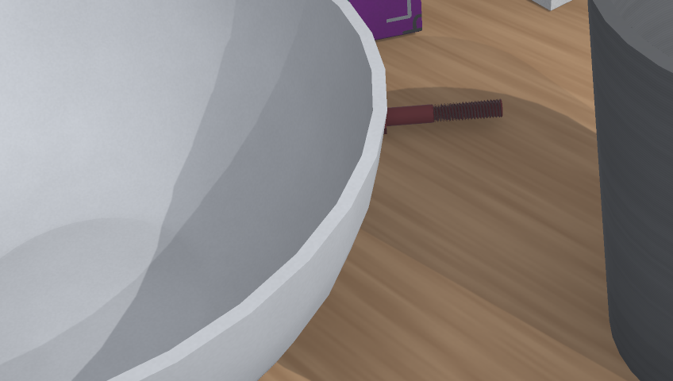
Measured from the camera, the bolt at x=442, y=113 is 297 mm away.
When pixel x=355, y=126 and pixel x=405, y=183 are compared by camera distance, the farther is pixel x=405, y=183.
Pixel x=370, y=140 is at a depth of 192 mm.
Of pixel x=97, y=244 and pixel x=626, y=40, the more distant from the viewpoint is pixel x=97, y=244.
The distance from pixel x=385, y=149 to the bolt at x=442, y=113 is 21 mm.
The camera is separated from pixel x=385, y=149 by 296 mm.
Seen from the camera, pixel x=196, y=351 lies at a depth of 157 mm.
